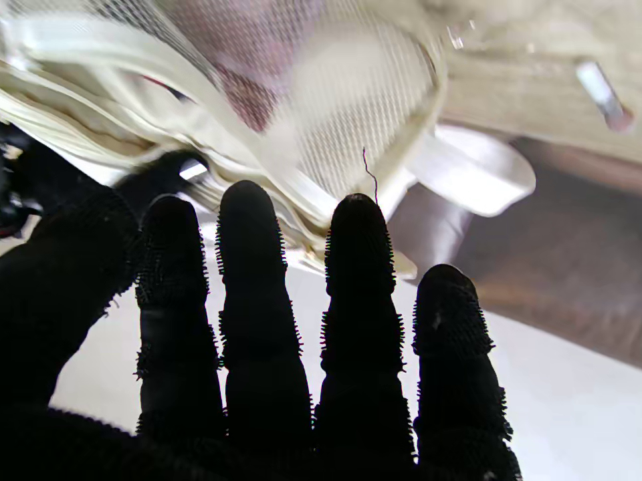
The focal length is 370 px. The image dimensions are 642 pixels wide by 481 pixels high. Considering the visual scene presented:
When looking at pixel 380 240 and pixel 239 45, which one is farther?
pixel 239 45

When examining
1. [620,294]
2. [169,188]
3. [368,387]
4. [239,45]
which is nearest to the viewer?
[368,387]

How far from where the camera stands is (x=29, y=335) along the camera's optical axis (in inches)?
2.00

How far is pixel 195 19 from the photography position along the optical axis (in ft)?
0.524

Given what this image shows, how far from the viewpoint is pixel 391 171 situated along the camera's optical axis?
0.188 metres

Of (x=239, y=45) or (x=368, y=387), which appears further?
(x=239, y=45)

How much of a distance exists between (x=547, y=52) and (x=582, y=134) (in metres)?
0.215

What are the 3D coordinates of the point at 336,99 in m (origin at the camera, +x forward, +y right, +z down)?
(0.177, 0.007, -0.067)

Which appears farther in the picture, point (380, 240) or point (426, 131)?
point (426, 131)

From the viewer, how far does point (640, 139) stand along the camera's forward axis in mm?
372

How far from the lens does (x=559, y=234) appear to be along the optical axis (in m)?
0.470

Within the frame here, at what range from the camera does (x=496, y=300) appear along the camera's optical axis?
480mm

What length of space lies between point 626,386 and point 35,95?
0.597 meters

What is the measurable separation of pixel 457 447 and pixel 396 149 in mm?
131

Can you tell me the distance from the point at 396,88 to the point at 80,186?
0.188 m

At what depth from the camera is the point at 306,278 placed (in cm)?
55.6

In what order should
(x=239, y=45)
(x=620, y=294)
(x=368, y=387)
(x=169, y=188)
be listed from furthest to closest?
(x=620, y=294), (x=169, y=188), (x=239, y=45), (x=368, y=387)

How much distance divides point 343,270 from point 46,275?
0.253 ft

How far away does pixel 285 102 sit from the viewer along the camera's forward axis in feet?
0.591

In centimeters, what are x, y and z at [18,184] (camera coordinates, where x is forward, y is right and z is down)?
(19.7, -17.8, -3.3)

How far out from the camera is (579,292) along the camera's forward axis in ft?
1.501

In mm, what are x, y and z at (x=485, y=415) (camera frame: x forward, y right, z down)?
(104, 45, 48)

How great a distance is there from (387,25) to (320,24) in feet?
0.096
